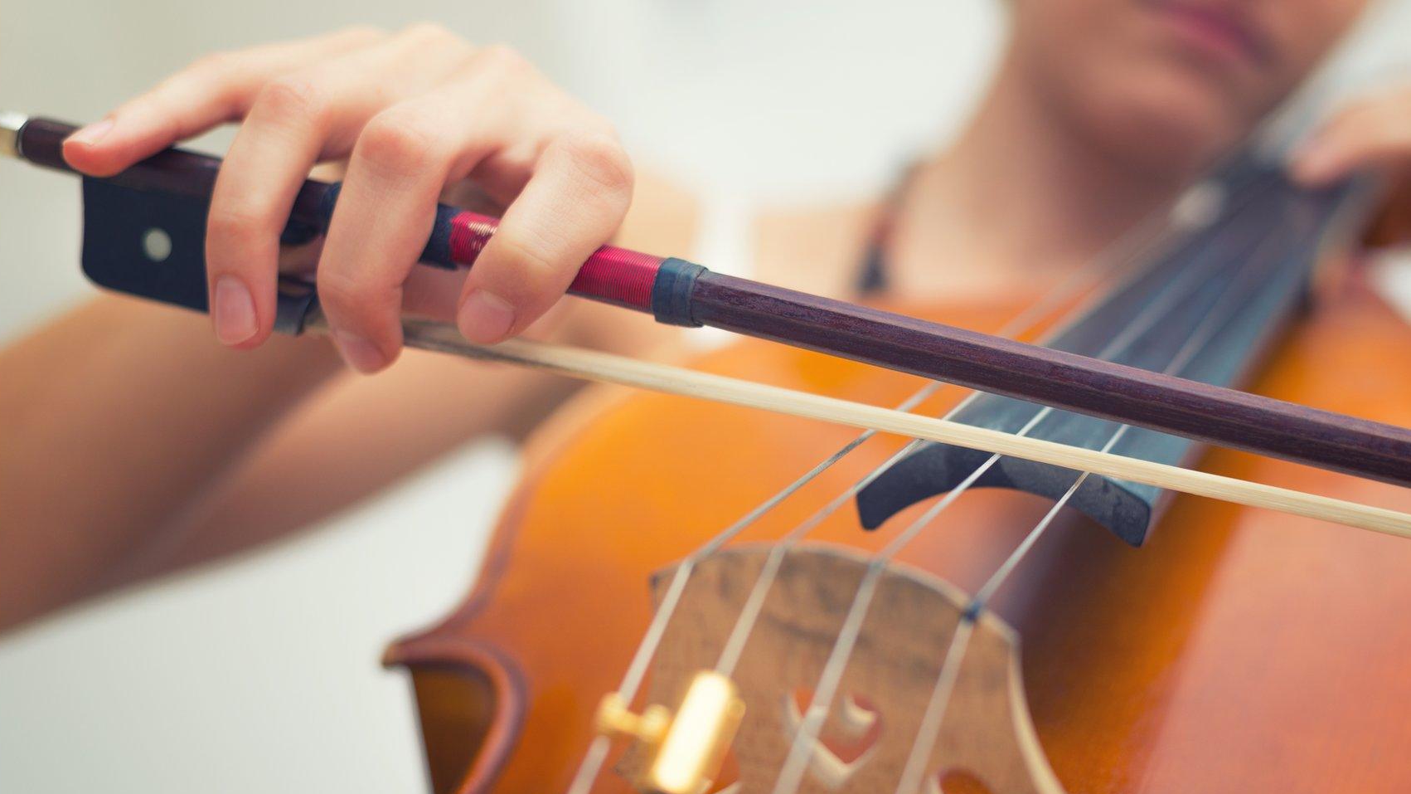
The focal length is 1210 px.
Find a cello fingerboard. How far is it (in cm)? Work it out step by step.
Position in the image: (1147, 330)
Edges: (869, 528), (1351, 191)
Span in the image = sqrt((1351 - 869)^2 + (528 - 191)^2) = 588 px
True span: about 22.0 cm
Depth = focal length * true span / span in the image = 1210 * 22.0 / 588 = 45.3 cm
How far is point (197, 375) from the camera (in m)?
0.54
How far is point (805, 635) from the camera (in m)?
0.25
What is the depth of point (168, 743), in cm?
57.9
